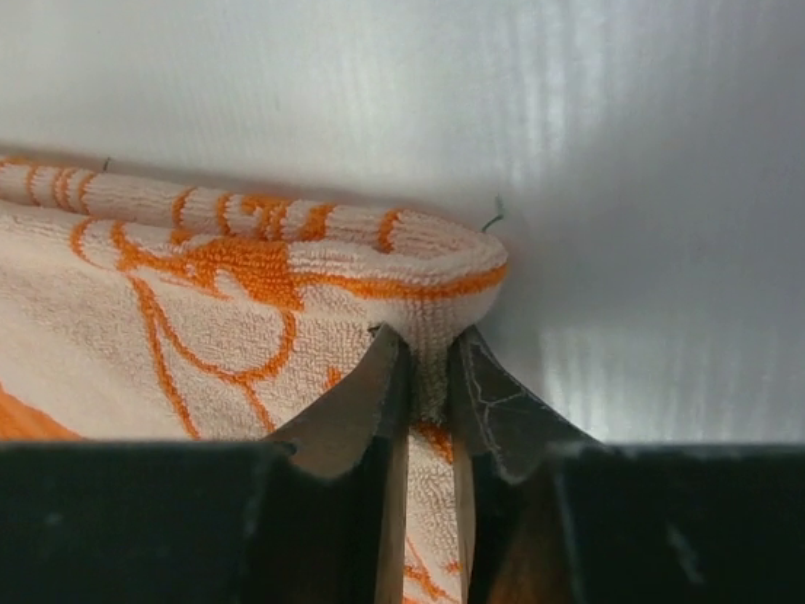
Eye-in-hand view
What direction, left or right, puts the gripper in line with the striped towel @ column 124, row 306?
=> left
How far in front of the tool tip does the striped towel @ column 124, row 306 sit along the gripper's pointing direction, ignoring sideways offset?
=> 3.0 cm
